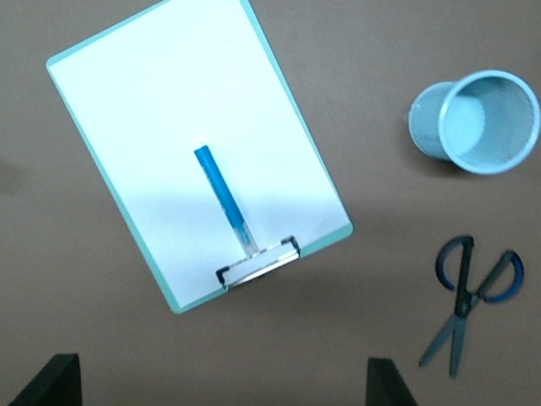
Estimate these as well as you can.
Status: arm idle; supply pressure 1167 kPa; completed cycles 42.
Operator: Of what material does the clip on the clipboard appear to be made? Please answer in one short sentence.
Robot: The clip appears to be made of shiny metal.
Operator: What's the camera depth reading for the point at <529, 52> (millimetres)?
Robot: 514 mm.
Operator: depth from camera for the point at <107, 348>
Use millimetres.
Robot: 556 mm.
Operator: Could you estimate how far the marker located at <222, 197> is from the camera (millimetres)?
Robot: 518 mm.
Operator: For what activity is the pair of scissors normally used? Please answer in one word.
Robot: Cutting
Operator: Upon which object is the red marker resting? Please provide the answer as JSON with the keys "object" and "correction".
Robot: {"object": "clipboard", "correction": "The marker is blue, not red."}
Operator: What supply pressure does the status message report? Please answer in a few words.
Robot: 1167 kPa
